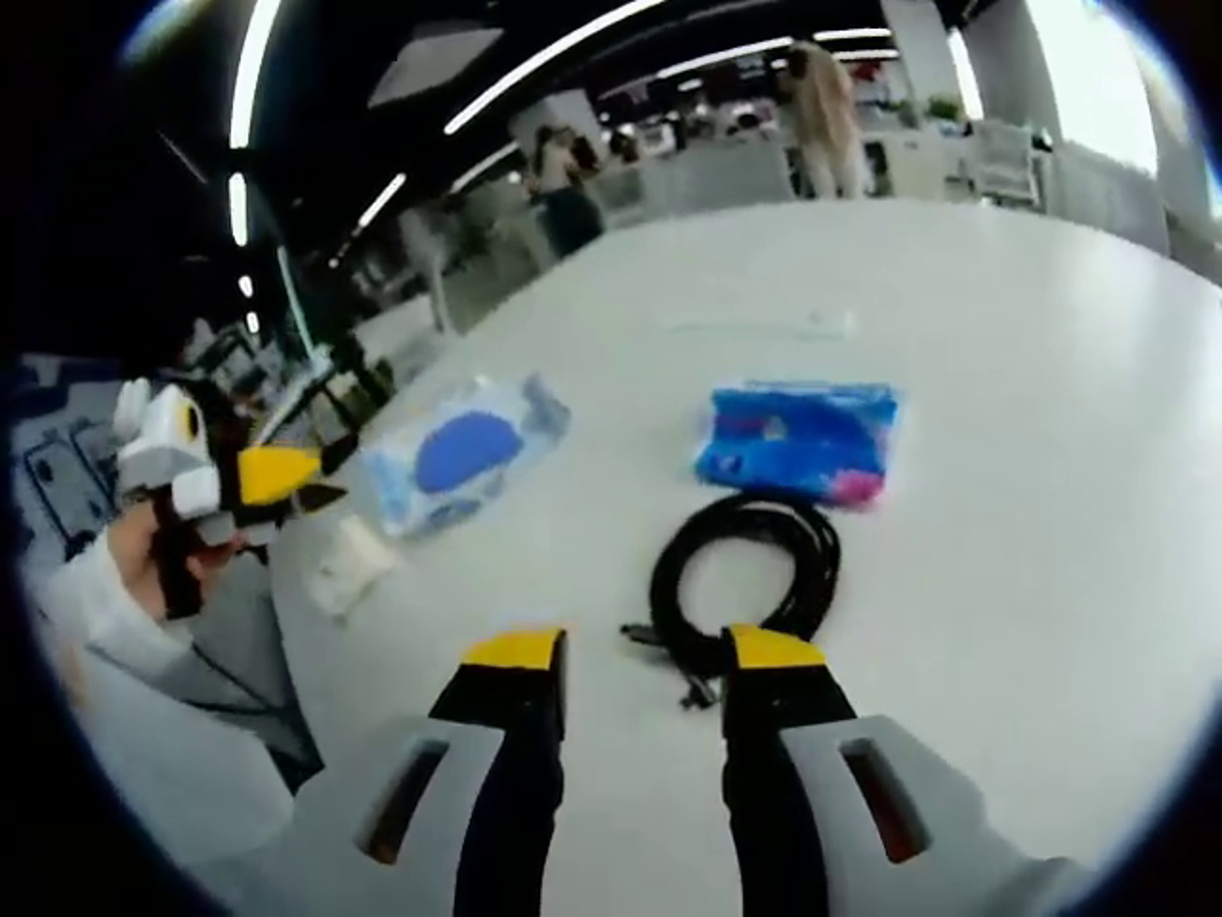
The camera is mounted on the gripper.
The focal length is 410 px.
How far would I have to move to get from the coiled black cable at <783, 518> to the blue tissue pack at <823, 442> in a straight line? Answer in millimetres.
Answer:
66 mm
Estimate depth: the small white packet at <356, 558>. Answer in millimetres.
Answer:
295 mm
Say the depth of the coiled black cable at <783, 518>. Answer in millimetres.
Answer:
218 mm
